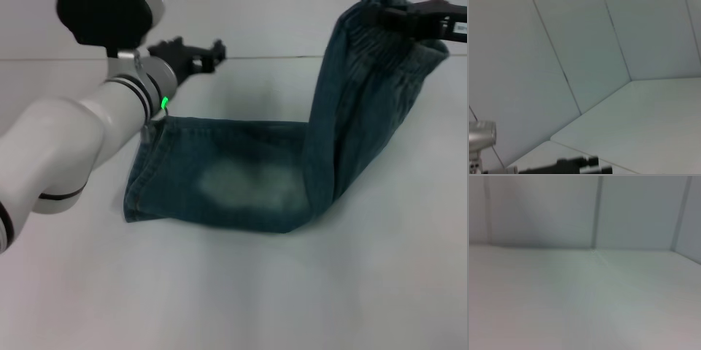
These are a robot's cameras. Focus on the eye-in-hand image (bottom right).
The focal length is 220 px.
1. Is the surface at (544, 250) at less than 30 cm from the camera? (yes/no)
No.
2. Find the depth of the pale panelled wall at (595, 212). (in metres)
Roughly 0.812 m.
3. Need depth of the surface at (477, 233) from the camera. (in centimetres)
Roughly 74.8 cm.
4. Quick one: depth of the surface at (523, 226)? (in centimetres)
Roughly 77.4 cm.
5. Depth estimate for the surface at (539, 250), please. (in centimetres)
Roughly 79.7 cm.
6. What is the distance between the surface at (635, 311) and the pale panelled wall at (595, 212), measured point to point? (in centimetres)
Roughly 44.1 cm.
